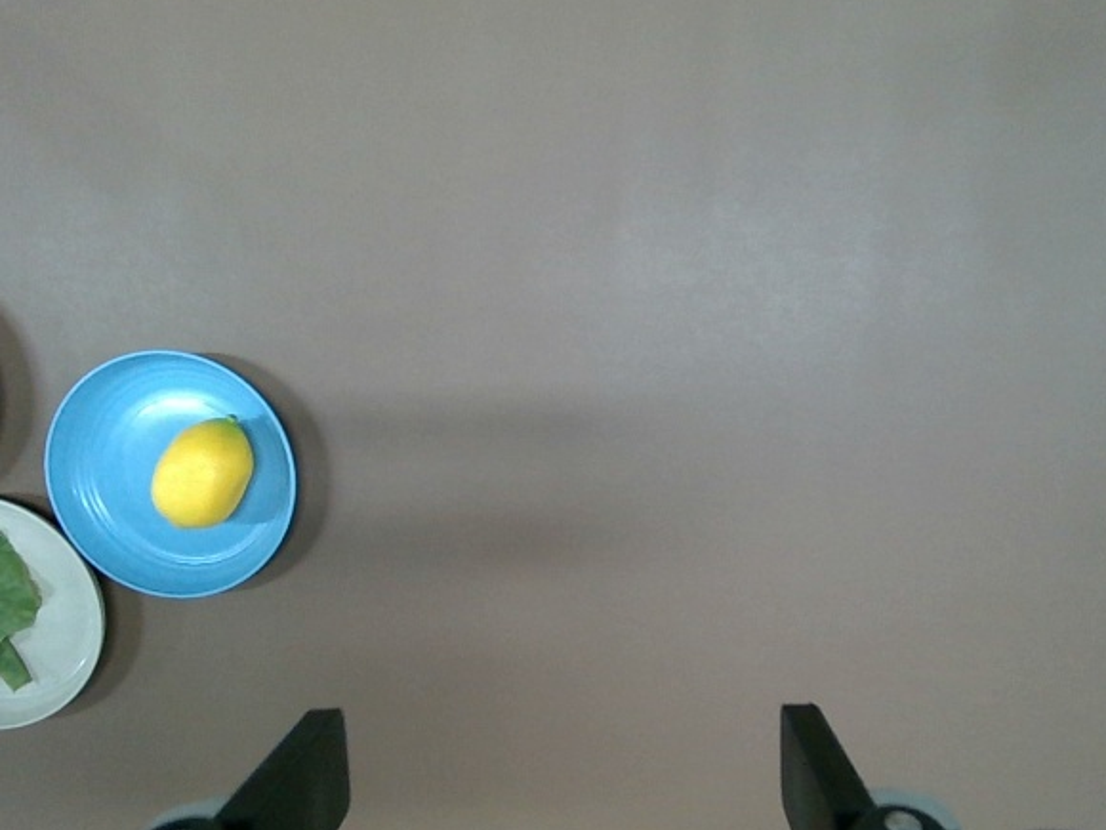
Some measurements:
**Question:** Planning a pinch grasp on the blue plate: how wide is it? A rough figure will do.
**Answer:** roughly 20 cm

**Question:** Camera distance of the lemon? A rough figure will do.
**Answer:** roughly 54 cm

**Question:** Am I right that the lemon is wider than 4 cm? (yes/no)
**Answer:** yes

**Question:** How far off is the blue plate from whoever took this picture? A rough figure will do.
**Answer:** roughly 60 cm

